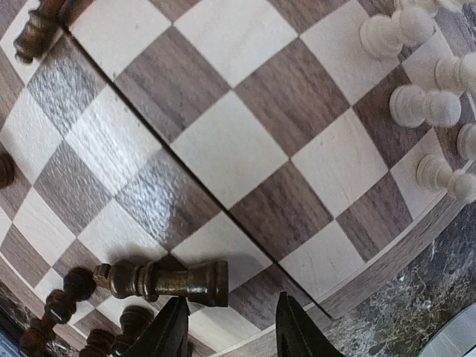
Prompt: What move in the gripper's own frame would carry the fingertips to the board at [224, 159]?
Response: It's 3 millimeters to the left, 56 millimeters up and 18 millimeters forward.

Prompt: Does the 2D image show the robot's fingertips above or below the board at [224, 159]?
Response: In the 2D image, the robot's fingertips are below the board at [224, 159].

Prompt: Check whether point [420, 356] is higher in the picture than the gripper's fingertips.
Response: No.

